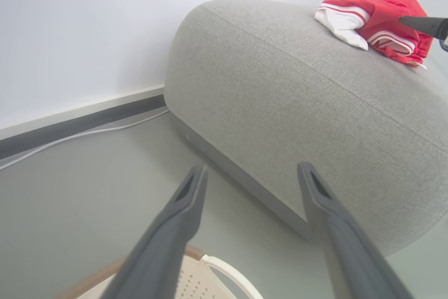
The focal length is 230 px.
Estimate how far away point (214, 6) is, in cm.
37.9
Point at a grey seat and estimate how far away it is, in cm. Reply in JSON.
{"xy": [307, 97], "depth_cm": 31.5}
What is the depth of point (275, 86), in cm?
33.0
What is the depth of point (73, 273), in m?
0.323
